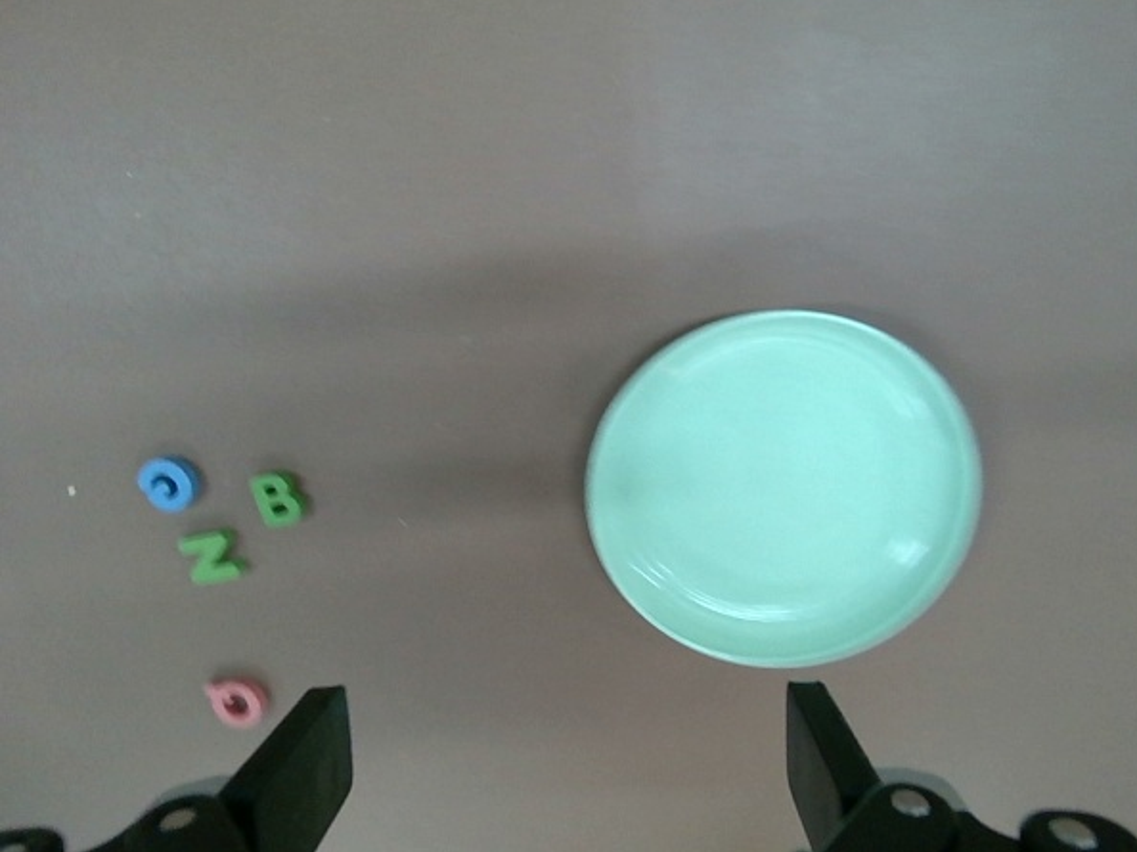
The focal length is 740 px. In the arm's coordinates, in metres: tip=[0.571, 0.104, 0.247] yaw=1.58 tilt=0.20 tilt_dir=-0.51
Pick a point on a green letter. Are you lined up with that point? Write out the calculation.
Green letter: at (278, 498)
Where the gripper would land: (635, 415)
Error right in the picture ≈ -0.208 m
Error up in the picture ≈ -0.055 m
Picture right, in the arm's axes = (cos(yaw), sin(yaw)) = (cos(1.58), sin(1.58)) = (-0.009, 1.000)
Picture up, in the arm's axes = (-sin(yaw), cos(yaw)) = (-1.000, -0.009)
Move = error right · picture right + error up · picture up = -0.208 · (-0.009, 1.000) + (-0.055) · (-1.000, -0.009) = (0.057, -0.208) m
New position = tip + move = (0.571, 0.104) + (0.057, -0.208) = (0.628, -0.104) m
Length of the move = √(0.057² + (-0.208)²) = 0.216 m
Lined up (within 0.02 m)? 0.216 ≥ 0.02, so no
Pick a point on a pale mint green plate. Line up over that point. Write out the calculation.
Pale mint green plate: at (785, 481)
Where the gripper would land: (635, 415)
Error right in the picture ≈ 0.081 m
Error up in the picture ≈ -0.040 m
Picture right, in the arm's axes = (cos(yaw), sin(yaw)) = (cos(1.58), sin(1.58)) = (-0.009, 1.000)
Picture up, in the arm's axes = (-sin(yaw), cos(yaw)) = (-1.000, -0.009)
Move = error right · picture right + error up · picture up = 0.081 · (-0.009, 1.000) + (-0.040) · (-1.000, -0.009) = (0.039, 0.081) m
New position = tip + move = (0.571, 0.104) + (0.039, 0.081) = (0.610, 0.185) m
Length of the move = √(0.039² + 0.081²) = 0.090 m
Lined up already (within 0.02 m)? 0.090 ≥ 0.02, so no
